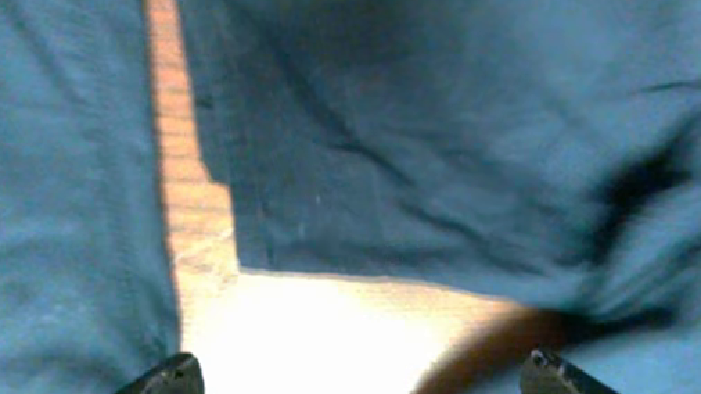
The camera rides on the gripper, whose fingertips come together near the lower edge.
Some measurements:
Forward distance along the gripper's pointing direction, fingertips to the cloth at (47, 319), in mm? Approx. 68 mm
Which way, and how far, should the hand shift sideways to be centered on the cloth at (47, 319), in mm? Left by 123 mm
